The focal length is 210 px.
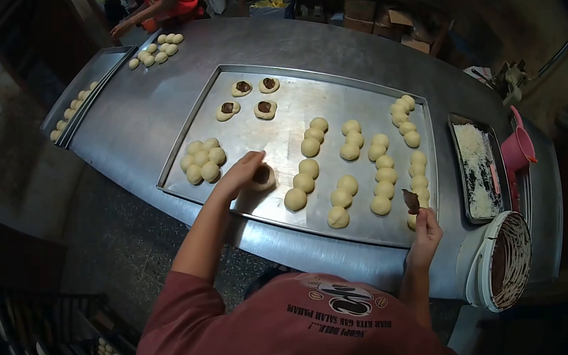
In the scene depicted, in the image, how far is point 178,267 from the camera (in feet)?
1.062

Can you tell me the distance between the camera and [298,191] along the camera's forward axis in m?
0.457

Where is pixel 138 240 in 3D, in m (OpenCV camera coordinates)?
(-1.185, 0.537, 1.404)

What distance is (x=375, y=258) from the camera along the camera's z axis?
1.364ft

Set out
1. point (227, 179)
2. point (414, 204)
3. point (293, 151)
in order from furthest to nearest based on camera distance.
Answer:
point (293, 151) > point (227, 179) > point (414, 204)

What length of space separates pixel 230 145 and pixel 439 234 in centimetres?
49.9

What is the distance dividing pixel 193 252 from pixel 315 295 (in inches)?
8.42

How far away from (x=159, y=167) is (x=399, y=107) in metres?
0.715

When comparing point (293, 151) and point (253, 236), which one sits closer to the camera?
point (253, 236)

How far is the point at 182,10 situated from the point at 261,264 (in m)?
1.616

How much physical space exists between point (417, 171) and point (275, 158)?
1.152ft

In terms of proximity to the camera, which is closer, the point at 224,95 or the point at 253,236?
the point at 253,236

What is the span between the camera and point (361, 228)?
0.437m

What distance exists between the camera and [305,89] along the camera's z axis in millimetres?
587

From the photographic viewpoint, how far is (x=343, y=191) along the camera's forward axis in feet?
1.471

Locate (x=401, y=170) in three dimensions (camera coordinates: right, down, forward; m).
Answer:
(0.293, -0.015, 0.474)

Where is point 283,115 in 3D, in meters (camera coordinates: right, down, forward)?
(-0.002, -0.165, 0.558)

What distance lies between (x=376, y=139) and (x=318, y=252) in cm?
30.0

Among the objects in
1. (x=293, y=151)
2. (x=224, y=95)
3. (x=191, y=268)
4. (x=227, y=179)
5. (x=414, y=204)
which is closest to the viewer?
(x=414, y=204)

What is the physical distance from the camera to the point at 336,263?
0.420 m

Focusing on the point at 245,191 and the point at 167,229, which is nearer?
the point at 245,191

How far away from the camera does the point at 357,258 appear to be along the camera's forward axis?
42.0cm

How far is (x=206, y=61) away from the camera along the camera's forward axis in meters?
0.690
